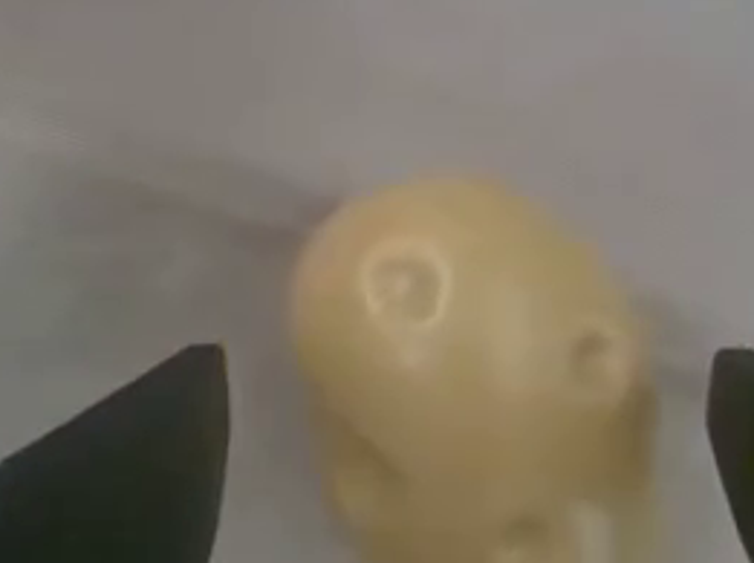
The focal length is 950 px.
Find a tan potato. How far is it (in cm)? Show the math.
Position in the image: (466, 336)
Edge pixels: (324, 456), (647, 379)
Size in pixels = √((647 − 324)² + (456 − 379)²) = 332 px
True size ≈ 4.0 cm
Distance = focal length × true size / size in pixels = 950 × 4.0 / 332 = 11.4 cm
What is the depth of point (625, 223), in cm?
13.6
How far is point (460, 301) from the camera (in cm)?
10.7
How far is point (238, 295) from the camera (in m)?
0.13
